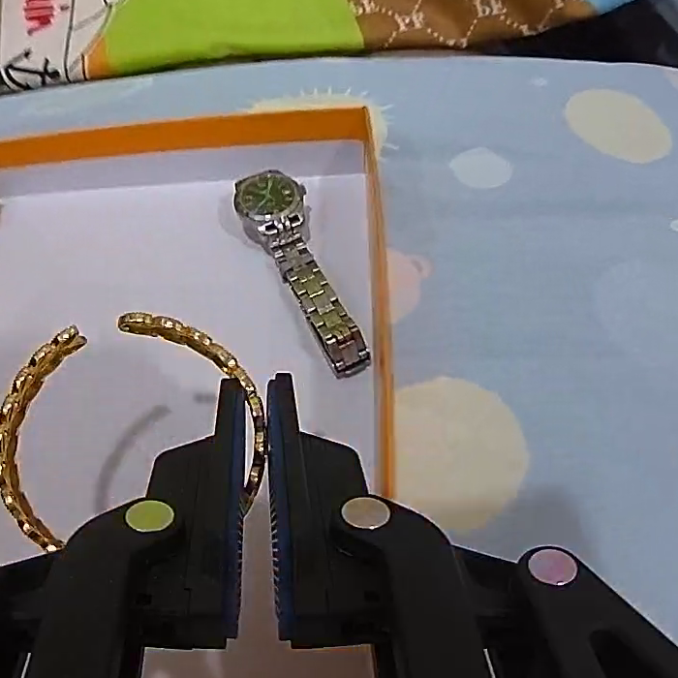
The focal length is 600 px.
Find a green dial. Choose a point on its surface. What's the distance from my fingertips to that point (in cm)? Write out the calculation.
Where the fingertips would meet: at (262, 416), depth ≈ 12.9 cm
Green dial: at (266, 196), depth ≈ 20.7 cm
Forward = object depth - fingertip depth = 20.7 - 12.9 = 7.8 cm
Right of the fingertips ≈ 0.2 cm
Down from the fingertips ≈ -5.6 cm
Distance = sqrt(forward^2 + right^2 + down^2) = sqrt(7.8^2 + 0.2^2 + (-5.6)^2) = 9.6 cm
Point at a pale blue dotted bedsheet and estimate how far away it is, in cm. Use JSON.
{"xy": [649, 353], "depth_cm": 15.5}
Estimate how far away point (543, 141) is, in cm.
22.4
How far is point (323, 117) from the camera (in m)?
0.21
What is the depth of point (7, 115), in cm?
30.0
